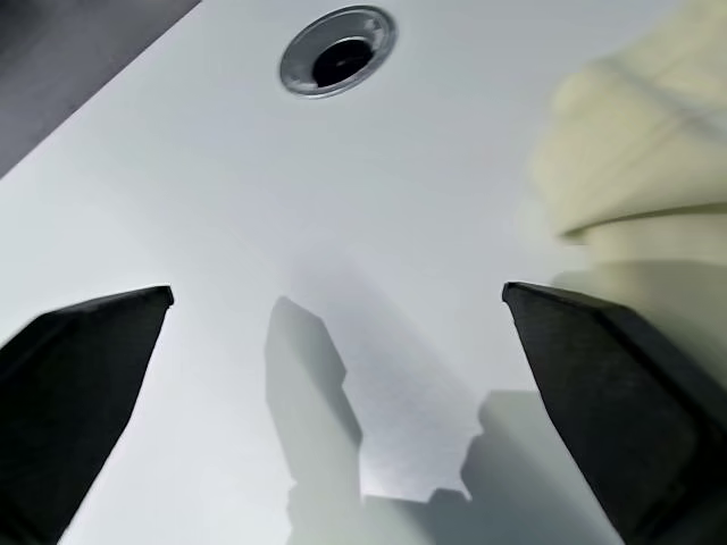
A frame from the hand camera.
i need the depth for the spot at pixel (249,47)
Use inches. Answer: 9.4 in
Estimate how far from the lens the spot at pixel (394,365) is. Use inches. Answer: 5.0 in
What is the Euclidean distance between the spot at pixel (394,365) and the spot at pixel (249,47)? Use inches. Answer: 9.5 in
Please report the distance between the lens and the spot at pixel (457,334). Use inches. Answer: 4.9 in
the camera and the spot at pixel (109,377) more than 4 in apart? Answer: no
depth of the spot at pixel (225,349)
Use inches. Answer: 5.9 in
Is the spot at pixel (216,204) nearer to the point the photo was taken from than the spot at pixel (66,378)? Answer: no
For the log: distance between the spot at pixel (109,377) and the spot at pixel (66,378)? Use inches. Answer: 0.5 in
